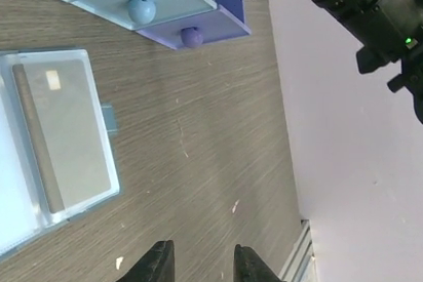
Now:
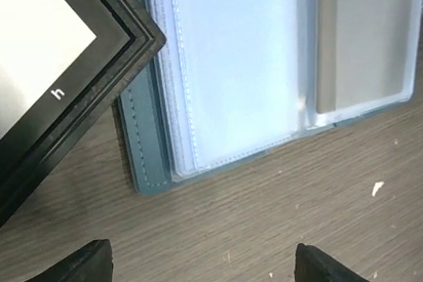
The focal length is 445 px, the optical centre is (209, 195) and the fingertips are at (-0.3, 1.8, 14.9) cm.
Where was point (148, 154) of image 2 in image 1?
out of view
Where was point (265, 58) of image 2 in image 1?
out of view
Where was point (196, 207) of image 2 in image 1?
out of view
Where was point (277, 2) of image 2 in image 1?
out of view
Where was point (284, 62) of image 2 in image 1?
[15, 181]
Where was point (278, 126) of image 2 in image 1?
[22, 228]
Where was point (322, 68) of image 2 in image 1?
[47, 181]
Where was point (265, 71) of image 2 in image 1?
[1, 191]
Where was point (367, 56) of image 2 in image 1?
[77, 168]
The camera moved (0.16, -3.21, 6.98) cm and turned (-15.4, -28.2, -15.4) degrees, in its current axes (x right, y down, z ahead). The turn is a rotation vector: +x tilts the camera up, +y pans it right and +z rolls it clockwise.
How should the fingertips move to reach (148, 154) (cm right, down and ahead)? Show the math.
Same point in image 1: out of view, so can't triangulate
Depth by eye ~ 15.5 cm
Right of the camera = (x - centre x) * depth / focal length = (148 - 209) * 15.5 / 445 = -2.1 cm
Down from the camera = (y - centre y) * depth / focal length = (154 - 195) * 15.5 / 445 = -1.4 cm
Offset = (right, down, depth) - fingertips = (-2.1, -1.4, 15.5) - (-0.3, 1.8, 14.9) = (-1.8, -3.2, 0.6) cm
Between the fingers? no
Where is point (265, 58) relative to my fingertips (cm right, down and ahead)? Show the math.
Same point in image 1: out of view, so can't triangulate
Depth by eye ~ 16.3 cm
Right of the camera = (x - centre x) * depth / focal length = (265 - 209) * 16.3 / 445 = 2.1 cm
Down from the camera = (y - centre y) * depth / focal length = (58 - 195) * 16.3 / 445 = -5.0 cm
Offset = (right, down, depth) - fingertips = (2.1, -5.0, 16.3) - (-0.3, 1.8, 14.9) = (2.4, -6.8, 1.4) cm
Between the fingers? no
